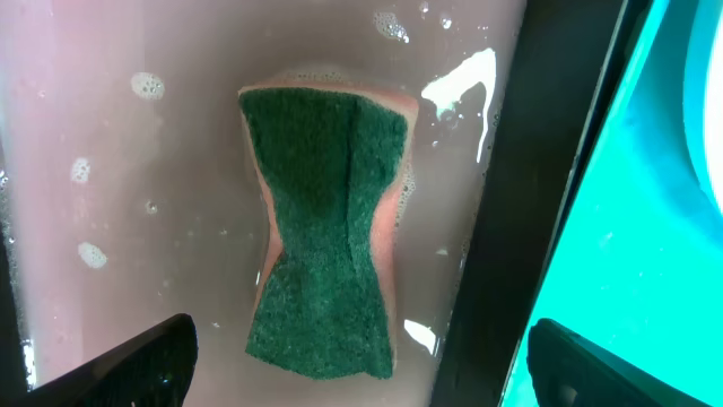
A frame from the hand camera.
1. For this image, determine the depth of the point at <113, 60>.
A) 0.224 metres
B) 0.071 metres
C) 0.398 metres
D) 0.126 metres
D
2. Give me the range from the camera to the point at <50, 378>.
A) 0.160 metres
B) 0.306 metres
A
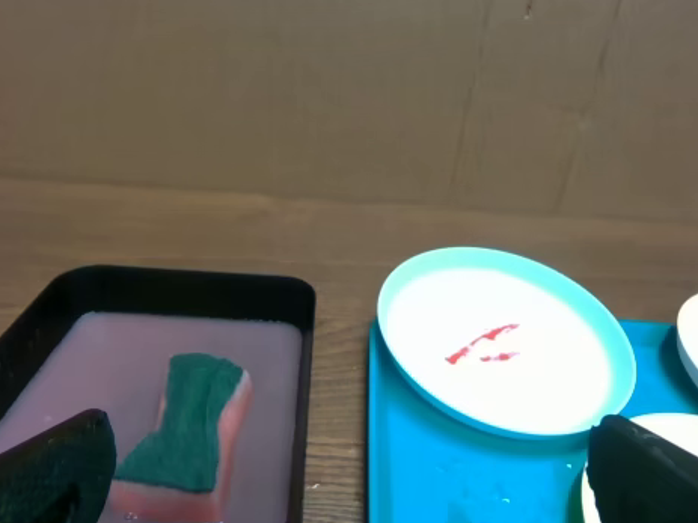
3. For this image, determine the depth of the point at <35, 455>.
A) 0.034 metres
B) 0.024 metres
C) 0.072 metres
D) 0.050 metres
C
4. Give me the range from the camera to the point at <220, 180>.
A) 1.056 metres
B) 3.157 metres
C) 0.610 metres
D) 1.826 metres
C
